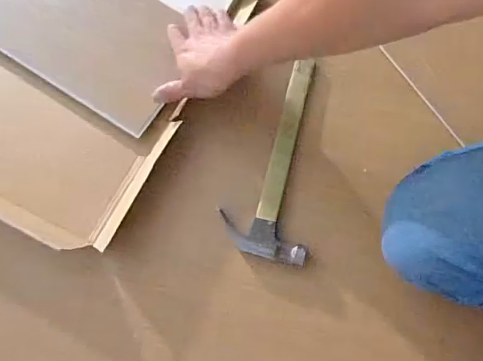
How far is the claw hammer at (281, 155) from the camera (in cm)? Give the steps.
Edges: (295, 61), (287, 264)
Physical size across the view ≈ 27.2 cm
Size in the image = √((295 - 287)² + (264 - 61)²) = 203 px
Focal length ≈ 460 px
Distance = focal length · physical size / size in the image = 460 · 27.2 / 203 = 61.6 cm
